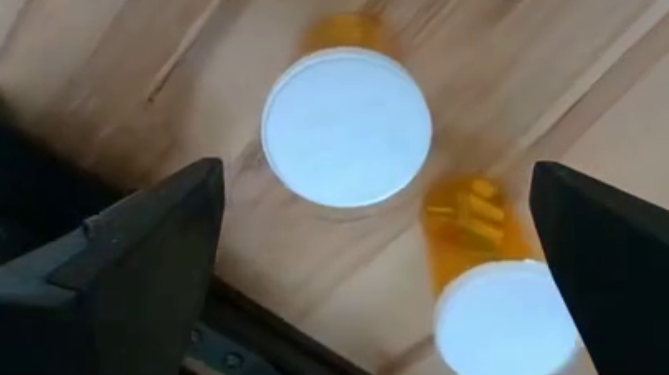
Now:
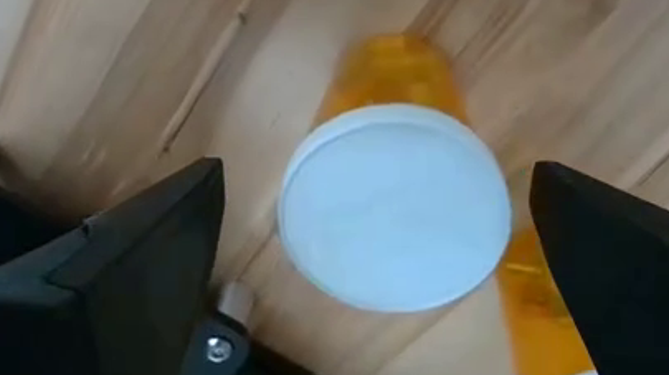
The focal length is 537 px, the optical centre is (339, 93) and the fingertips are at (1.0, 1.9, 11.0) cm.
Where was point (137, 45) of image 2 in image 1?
[136, 7]
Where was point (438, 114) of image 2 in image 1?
[387, 59]
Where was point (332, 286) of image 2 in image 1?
[297, 192]
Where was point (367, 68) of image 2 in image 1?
[326, 36]
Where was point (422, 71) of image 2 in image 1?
[369, 42]
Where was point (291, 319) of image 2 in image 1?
[249, 257]
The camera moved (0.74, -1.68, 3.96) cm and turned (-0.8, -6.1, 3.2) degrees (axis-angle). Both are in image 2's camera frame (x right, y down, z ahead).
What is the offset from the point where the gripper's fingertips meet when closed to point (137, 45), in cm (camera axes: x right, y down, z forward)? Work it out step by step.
Same point in image 1: (136, 7)
Lens distortion: small
Without the rotation = (136, 7) rotated by (0.8, 6.1, -3.2) degrees = (194, 12)
Shift in x = 194 − 137 = 57 px
Pixels from centre = 194 − 339 = -145 px
Depth = (focal length × move right − pixels from centre × move ahead) / shift = (537 × 0.74 − (-145) × 3.96) / 57 = (397.38 − (-574.2)) / 57 = 971.58 / 57 = 17.0 cm
Right of the camera = (x − centre x) × depth / focal length = (137 − 339) × 17.0 / 537 = -6.4 cm
Down from the camera = (y − centre y) × depth / focal length = (45 − 93) × 17.0 / 537 = -1.5 cm
From the fingertips = (right, down, depth) − fingertips = (-6.4, -1.5, 17.0) − (1.0, 1.9, 11.0) = (-7.4, -3.4, 6.0) cm
Would the fingertips close on that exact spot? no
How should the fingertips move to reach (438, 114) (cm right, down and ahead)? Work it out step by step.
Same point in image 1: (387, 59)
Lens distortion: small
Without the rotation = (387, 59) rotated by (0.8, 6.1, -3.2) degrees = (443, 47)
Shift in y = 47 − 114 = -67 px
Pixels from centre = 47 − 93 = -46 px
Depth = (focal length × move down − pixels from centre × move ahead) / shift = (537 × (-1.68) − (-46) × 3.96) / (-67) = (-902.16 − (-182.16)) / (-67) = -720 / (-67) = 10.7 cm
Right of the camera = (x − centre x) × depth / focal length = (438 − 339) × 10.7 / 537 = 2.0 cm
Down from the camera = (y − centre y) × depth / focal length = (114 − 93) × 10.7 / 537 = 0.4 cm
From the fingertips = (right, down, depth) − fingertips = (2.0, 0.4, 10.7) − (1.0, 1.9, 11.0) = (1.0, -1.5, -0.3) cm
Would the fingertips close on that exact spot? maybe
